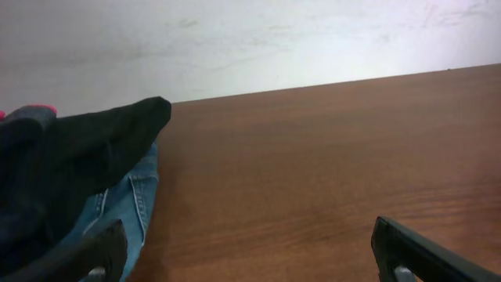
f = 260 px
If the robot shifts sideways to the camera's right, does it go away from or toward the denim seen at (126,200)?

Away from

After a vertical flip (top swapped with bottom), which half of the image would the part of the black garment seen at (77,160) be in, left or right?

Left

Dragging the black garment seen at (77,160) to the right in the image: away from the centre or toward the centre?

Toward the centre

